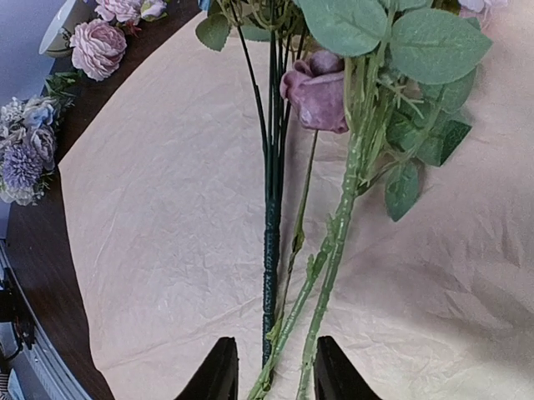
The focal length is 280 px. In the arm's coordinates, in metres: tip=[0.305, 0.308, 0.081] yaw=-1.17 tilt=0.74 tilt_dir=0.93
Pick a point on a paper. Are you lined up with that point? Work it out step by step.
Paper: at (430, 312)
Going straight down, the gripper lands at: (323, 315)
Error right in the image ≈ 0.060 m
Error up in the image ≈ 0.000 m
Image right, in the arm's axes = (cos(yaw), sin(yaw)) = (cos(-1.17), sin(-1.17)) = (0.390, -0.921)
Image up, in the arm's axes = (-sin(yaw), cos(yaw)) = (0.921, 0.390)
Move = error right · image right + error up · image up = 0.060 · (0.390, -0.921) + 0.000 · (0.921, 0.390) = (0.023, -0.055) m
Goal = tip + move = (0.305, 0.308) + (0.023, -0.055) = (0.328, 0.253) m
Length of the move = √(0.023² + (-0.055)²) = 0.060 m
Lined up (within 0.02 m)? 0.060 ≥ 0.02, so no
